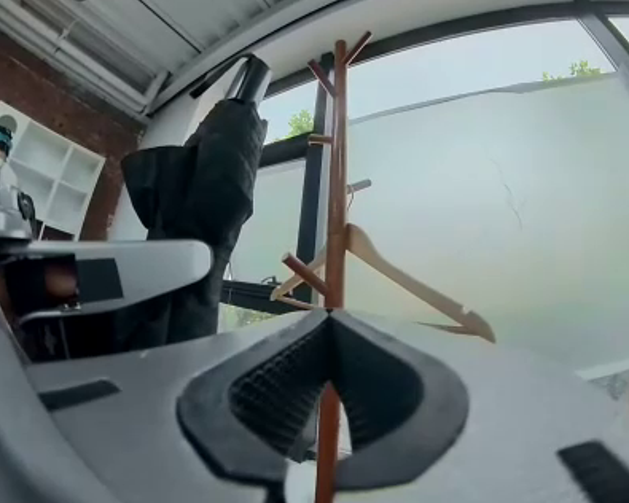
(1) In terms of distance to the camera, which is greater: the surface at (309, 38) or the surface at (430, 131)?
Solution: the surface at (309, 38)
(2) The surface at (156, 61) is it farther from camera than the surface at (486, 314)? True or false?
Solution: true
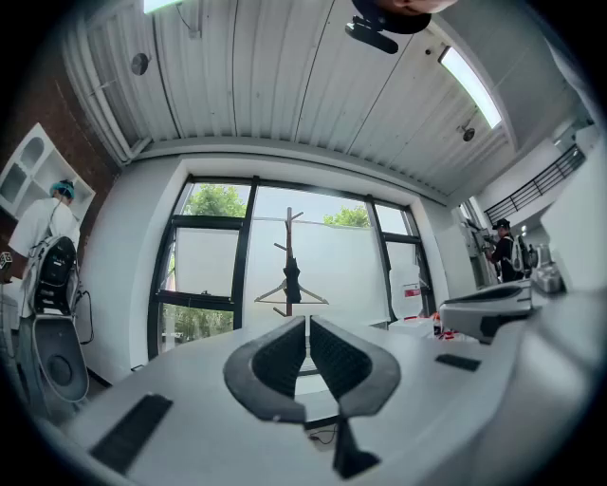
(3) In terms of distance to the camera, which is greater: the surface at (417, 177) or the surface at (229, 233)?
Solution: the surface at (417, 177)
(4) The surface at (383, 206) is it farther from camera than the surface at (252, 137)? True or false?
Solution: true
